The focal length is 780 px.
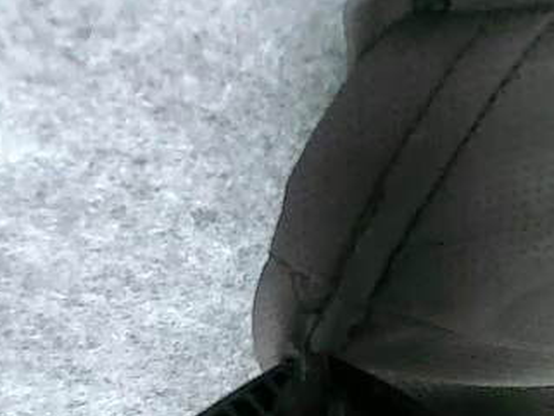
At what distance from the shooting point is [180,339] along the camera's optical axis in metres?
0.157

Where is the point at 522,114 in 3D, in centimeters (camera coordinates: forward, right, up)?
(10.9, 3.5, 1.3)

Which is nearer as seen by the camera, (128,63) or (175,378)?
(128,63)

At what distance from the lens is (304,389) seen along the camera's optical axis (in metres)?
0.120

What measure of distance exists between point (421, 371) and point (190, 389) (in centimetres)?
5.5

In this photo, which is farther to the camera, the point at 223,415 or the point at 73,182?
the point at 73,182

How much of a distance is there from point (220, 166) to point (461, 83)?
0.144 ft

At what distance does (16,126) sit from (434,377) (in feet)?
0.262

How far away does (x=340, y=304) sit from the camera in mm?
125

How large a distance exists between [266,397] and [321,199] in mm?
31

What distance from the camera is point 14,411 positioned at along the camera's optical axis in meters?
0.167

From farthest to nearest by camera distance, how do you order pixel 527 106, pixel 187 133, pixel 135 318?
pixel 135 318 → pixel 187 133 → pixel 527 106

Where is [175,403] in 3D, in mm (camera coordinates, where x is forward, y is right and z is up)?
(168, -22, -42)

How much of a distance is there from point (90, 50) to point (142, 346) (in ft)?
0.205

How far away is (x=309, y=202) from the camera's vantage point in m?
0.120

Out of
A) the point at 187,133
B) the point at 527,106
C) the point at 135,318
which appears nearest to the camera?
the point at 527,106

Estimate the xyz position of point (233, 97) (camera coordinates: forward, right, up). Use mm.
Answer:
(126, -7, 17)

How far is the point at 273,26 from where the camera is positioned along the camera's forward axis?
119 millimetres

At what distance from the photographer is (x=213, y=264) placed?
14.6 cm

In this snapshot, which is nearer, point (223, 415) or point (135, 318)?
point (223, 415)

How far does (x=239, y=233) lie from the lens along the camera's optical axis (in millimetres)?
142

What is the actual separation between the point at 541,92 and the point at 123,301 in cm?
8.5

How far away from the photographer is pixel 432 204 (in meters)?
0.117
